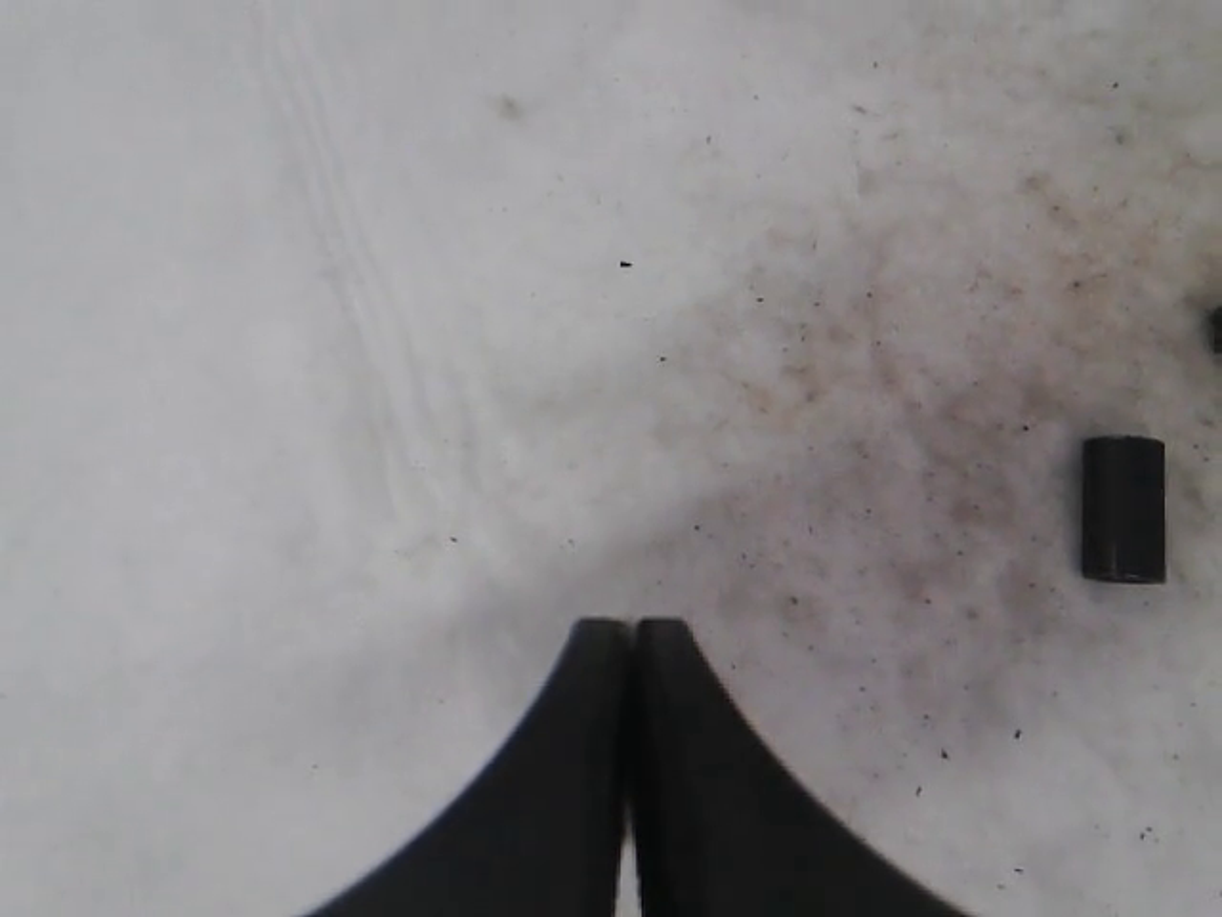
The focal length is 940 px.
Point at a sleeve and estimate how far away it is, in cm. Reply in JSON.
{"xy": [1125, 509], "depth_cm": 22.4}
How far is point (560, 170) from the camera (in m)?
0.255
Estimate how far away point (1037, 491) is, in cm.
23.8
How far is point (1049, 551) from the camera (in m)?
0.236
